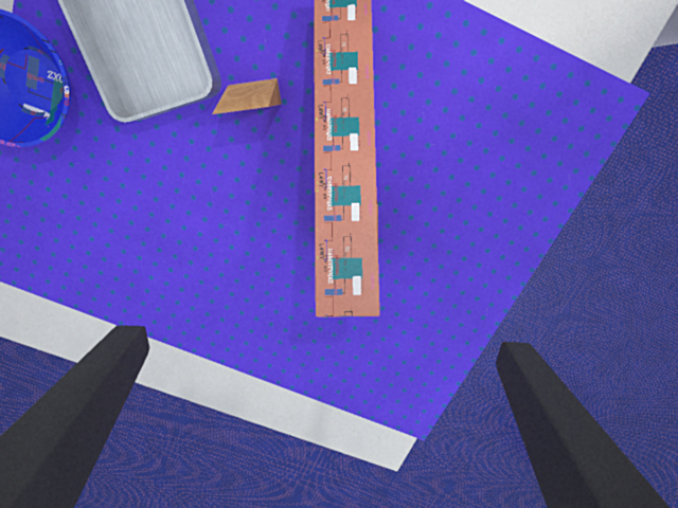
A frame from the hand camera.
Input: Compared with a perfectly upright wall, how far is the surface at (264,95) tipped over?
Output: approximately 19 degrees
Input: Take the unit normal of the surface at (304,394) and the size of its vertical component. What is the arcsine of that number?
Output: approximately 88 degrees
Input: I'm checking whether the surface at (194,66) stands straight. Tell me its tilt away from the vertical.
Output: approximately 90 degrees
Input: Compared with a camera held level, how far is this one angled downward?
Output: approximately 69 degrees
